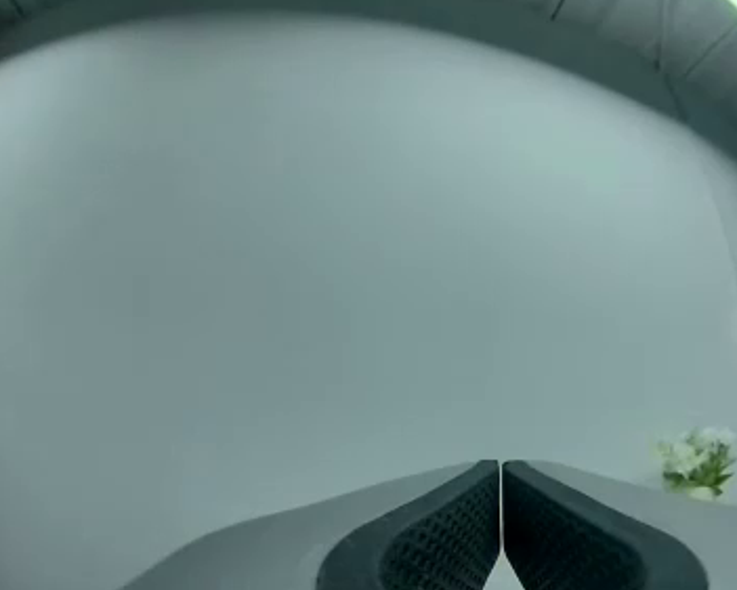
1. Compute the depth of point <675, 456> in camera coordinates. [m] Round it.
0.39 m
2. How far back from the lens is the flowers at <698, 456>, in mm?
353 mm
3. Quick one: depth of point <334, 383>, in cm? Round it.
52 cm
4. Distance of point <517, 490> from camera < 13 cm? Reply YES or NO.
YES
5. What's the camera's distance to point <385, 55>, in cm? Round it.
76 cm
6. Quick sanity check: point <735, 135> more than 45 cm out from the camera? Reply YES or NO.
YES
